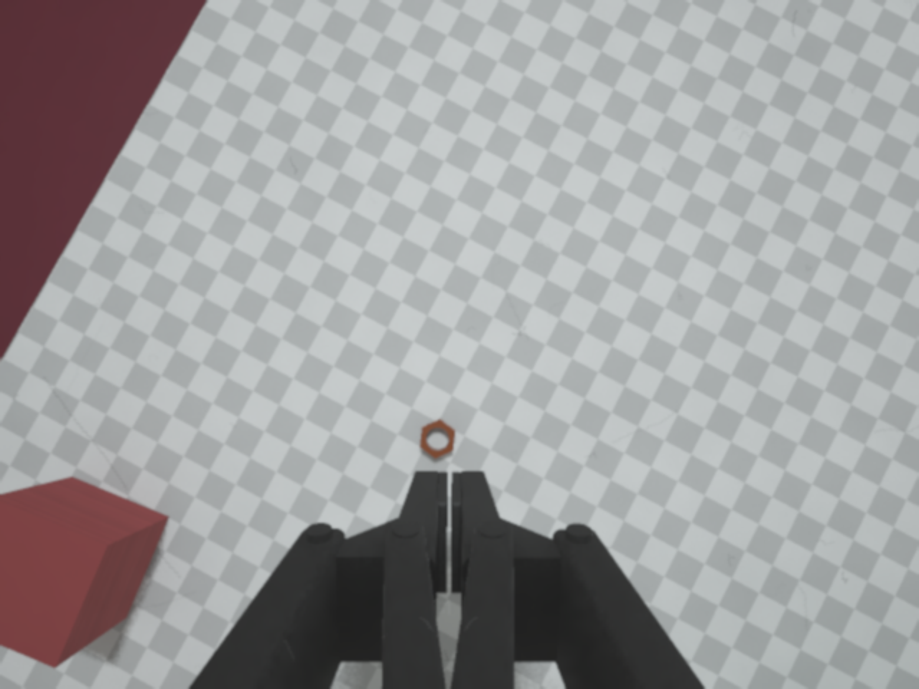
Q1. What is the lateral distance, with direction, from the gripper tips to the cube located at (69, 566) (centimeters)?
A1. Something like 12.1 centimeters left.

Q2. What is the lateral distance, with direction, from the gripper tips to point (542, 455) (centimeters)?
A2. Something like 3.6 centimeters right.

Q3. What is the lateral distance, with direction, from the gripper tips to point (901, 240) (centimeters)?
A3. Something like 17.8 centimeters right.

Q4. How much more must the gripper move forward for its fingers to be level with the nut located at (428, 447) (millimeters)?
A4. 88 millimeters or so.

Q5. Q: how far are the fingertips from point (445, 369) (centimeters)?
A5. Something like 10.3 centimeters.

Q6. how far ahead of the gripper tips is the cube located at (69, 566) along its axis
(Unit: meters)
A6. 0.048 meters from the fingertips.

